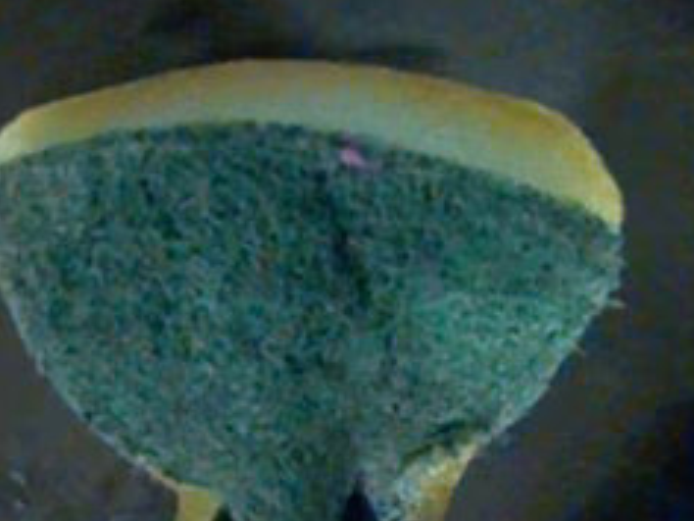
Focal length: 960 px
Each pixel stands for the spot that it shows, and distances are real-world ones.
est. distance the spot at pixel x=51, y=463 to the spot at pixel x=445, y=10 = 9.4 cm.
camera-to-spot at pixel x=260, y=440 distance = 8.0 cm.
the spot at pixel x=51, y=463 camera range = 15.3 cm.
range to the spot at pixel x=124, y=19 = 13.3 cm.
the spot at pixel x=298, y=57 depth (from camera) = 13.6 cm.
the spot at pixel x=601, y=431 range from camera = 15.4 cm.
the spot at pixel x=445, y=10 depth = 13.4 cm.
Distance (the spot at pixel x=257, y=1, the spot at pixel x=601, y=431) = 8.5 cm.
